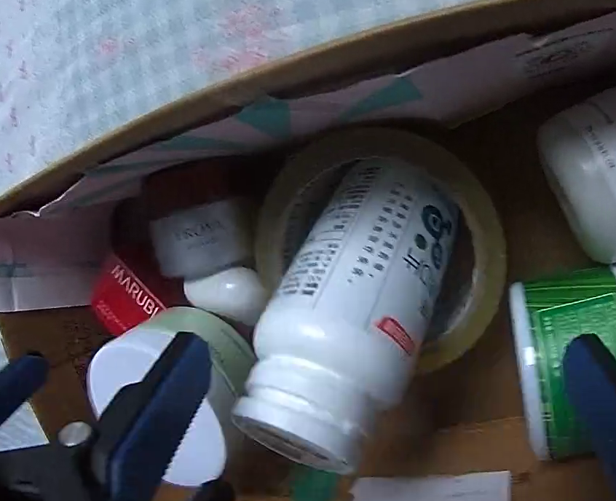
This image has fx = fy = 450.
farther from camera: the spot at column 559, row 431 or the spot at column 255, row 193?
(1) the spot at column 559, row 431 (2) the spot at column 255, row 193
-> 2
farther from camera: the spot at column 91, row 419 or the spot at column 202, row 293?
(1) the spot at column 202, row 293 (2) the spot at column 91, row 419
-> 2
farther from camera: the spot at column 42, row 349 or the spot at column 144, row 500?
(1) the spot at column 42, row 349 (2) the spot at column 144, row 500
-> 1
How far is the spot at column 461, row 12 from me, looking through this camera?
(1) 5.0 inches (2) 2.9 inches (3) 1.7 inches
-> 2
